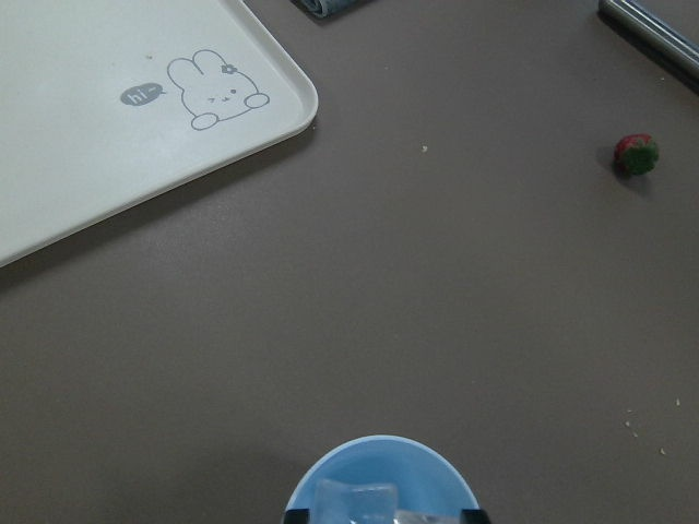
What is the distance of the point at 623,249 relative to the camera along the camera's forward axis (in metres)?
0.377

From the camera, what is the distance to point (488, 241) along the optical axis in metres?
0.351

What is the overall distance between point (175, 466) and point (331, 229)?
6.38 inches

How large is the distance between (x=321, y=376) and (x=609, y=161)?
0.996 ft

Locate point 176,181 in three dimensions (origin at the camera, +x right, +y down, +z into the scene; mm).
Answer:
(-105, -51, 309)

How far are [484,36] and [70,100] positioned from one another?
339mm

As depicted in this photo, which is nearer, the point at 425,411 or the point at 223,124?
the point at 425,411

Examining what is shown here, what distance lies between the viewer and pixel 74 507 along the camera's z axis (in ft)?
0.754

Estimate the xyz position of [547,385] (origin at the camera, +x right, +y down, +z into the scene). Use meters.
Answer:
(0.121, 0.074, 0.312)

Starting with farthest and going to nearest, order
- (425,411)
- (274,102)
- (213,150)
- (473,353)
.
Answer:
(274,102) → (213,150) → (473,353) → (425,411)

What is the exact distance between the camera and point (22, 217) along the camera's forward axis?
28.2 centimetres

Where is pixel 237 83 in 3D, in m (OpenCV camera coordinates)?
(-0.080, -0.129, 0.360)

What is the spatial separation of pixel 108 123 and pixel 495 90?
0.975 feet

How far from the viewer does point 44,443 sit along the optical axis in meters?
0.238

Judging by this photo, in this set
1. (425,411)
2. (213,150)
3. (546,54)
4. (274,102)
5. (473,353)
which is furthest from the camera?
(546,54)

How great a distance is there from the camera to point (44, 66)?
33.0 cm

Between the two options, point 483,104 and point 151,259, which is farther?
point 483,104

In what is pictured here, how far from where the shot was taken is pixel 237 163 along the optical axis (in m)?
0.333

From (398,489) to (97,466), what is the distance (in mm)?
141

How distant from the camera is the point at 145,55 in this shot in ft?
1.158

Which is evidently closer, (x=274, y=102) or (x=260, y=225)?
(x=260, y=225)

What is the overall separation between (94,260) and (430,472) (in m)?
0.210

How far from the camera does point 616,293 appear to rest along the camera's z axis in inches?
14.03
